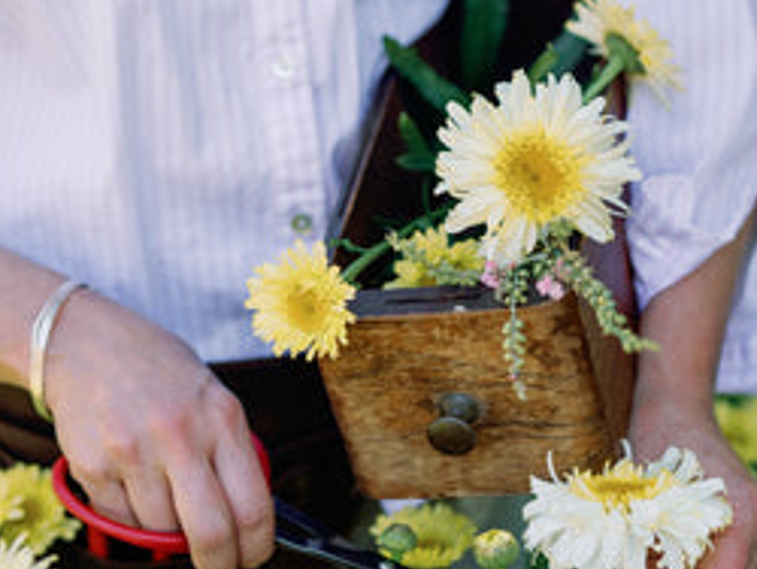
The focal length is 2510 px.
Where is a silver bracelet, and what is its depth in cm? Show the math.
Pixel: (43, 343)
Endpoints: (37, 413), (62, 282)
Span in pixels = √((62 − 37)² + (413 − 282)²) = 133 px
Physical span ≈ 6.1 cm
Distance from the camera = focal length × physical span / span in pixels = 2510 × 6.1 / 133 = 115.1 cm
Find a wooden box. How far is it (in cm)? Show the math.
Pixel: (461, 373)
Endpoints: (343, 231), (601, 464)
Span in pixels = √((601 − 343)² + (464 − 231)²) = 348 px
Physical span ≈ 15.6 cm
Distance from the camera = focal length × physical span / span in pixels = 2510 × 15.6 / 348 = 112.5 cm
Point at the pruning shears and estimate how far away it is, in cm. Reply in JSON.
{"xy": [286, 537], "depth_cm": 115.4}
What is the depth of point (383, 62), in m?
1.320
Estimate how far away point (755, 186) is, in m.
1.305
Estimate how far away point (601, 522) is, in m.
1.023
